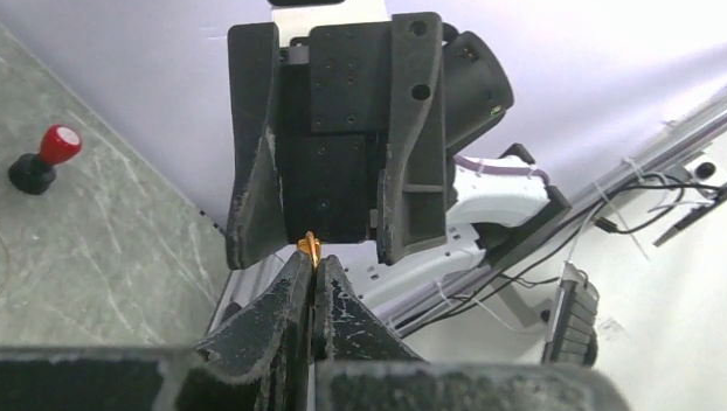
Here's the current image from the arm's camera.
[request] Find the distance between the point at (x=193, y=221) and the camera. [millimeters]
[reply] The point at (x=193, y=221) sits about 729 millimeters away.
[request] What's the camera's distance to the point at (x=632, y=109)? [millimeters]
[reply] About 761 millimeters.
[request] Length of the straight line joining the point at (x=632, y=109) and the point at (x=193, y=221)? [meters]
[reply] Looks like 0.669 meters.
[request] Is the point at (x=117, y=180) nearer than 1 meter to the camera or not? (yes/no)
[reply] Yes
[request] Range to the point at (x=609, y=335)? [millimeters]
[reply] 1048 millimeters or so.
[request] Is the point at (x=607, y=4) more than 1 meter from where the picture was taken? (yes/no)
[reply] No
